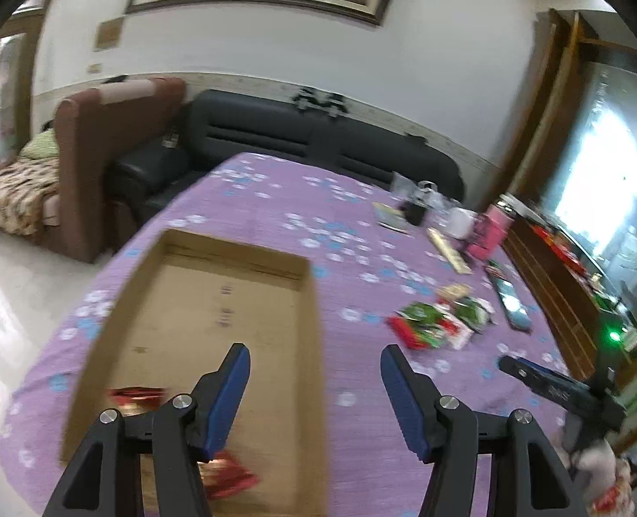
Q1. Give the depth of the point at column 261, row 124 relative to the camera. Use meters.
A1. about 1.360 meters

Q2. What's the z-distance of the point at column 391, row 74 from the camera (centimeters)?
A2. about 136.9 centimeters

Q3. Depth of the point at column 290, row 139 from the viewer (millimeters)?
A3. about 1406 millimeters

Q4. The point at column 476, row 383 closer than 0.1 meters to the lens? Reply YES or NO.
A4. NO

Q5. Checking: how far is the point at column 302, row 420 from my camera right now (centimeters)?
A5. about 20.8 centimeters

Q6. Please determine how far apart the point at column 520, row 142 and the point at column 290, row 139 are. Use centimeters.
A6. about 147.7 centimeters

